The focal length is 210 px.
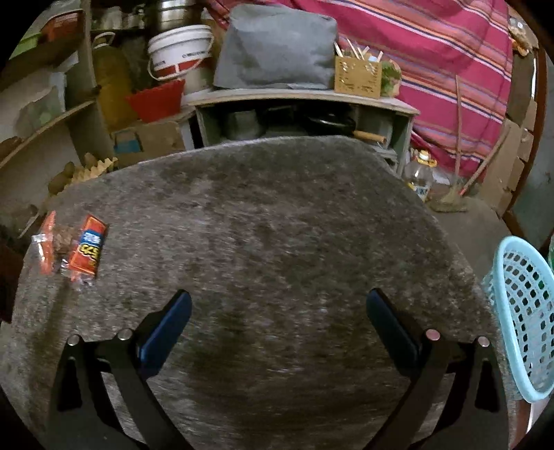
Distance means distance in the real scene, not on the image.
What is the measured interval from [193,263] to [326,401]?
0.16m

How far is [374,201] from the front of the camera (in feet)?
0.76

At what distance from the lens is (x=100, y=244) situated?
20.5 centimetres

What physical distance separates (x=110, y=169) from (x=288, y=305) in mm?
804

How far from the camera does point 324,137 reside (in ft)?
1.20

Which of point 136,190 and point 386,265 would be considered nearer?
point 386,265

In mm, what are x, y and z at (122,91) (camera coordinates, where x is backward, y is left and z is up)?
(-568, 648, 564)

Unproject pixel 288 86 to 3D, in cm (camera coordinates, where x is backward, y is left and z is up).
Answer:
(-61.5, -3.7, 48.5)

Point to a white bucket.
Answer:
(180, 52)

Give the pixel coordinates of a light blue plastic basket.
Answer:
[523,312]

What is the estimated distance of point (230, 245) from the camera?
7.88 inches

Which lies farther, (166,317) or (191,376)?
(191,376)

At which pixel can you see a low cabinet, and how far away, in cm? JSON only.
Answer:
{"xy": [301, 114], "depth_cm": 71.7}

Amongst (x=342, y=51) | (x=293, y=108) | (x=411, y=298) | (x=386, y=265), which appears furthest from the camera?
(x=293, y=108)

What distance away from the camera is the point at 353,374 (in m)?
0.11

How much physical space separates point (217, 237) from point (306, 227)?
0.294 feet

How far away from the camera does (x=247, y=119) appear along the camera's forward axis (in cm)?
72.6

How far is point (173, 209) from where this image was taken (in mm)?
247

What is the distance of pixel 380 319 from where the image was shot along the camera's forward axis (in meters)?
0.09
